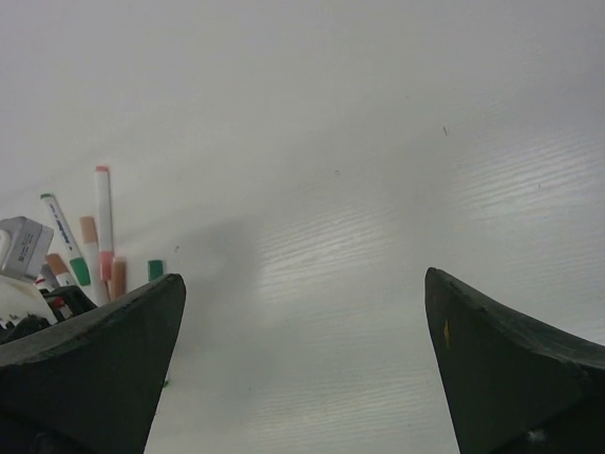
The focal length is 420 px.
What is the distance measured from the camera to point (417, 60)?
0.328m

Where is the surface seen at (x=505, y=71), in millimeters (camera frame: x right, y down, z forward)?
(150, -115, 301)

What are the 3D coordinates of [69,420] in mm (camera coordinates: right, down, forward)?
(-46, 38, 82)

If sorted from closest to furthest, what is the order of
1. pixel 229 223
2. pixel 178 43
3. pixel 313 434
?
pixel 313 434
pixel 229 223
pixel 178 43

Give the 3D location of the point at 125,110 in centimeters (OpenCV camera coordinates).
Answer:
(-18.9, -12.5, 45.0)

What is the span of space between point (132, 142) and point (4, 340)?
226 mm

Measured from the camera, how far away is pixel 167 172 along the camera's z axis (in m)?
0.421

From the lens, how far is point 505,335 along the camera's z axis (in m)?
0.085

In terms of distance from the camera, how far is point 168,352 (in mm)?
135

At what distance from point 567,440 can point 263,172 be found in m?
0.333

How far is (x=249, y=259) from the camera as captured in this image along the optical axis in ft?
1.240

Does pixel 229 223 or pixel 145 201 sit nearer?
pixel 229 223

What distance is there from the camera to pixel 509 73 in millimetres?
300

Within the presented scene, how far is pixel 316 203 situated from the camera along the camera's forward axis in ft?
1.166

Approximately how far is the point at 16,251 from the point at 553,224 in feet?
1.181

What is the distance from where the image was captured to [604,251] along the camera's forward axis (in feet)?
0.884

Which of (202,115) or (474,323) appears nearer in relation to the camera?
(474,323)

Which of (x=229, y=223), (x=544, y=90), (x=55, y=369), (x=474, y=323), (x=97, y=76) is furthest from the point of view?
(x=97, y=76)

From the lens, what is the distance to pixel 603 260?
269 mm

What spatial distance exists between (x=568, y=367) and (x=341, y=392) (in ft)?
0.968

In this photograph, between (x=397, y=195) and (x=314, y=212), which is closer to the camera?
(x=397, y=195)

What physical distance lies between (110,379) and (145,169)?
0.367 m

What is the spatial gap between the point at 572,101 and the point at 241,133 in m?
0.268
